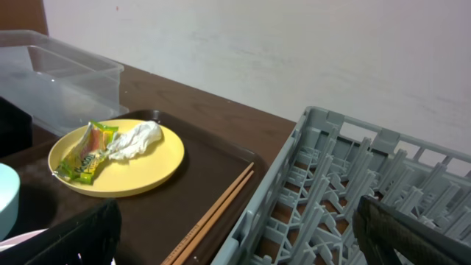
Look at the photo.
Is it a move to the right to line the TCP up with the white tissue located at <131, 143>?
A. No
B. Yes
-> A.
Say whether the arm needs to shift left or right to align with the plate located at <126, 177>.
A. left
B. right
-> A.
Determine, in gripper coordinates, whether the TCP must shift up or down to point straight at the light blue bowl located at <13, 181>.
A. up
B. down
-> B.
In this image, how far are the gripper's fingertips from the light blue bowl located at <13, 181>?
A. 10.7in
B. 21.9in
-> A.
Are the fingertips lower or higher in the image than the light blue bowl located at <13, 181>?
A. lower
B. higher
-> A.
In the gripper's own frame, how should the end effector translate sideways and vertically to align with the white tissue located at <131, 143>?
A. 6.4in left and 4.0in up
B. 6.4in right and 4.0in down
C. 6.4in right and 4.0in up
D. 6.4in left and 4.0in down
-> D.
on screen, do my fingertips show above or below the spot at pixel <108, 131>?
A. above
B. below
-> B.
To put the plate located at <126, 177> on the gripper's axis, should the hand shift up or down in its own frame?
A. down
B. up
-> A.
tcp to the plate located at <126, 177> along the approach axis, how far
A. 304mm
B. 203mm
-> B.
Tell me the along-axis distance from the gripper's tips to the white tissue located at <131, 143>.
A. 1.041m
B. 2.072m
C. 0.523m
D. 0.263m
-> D.
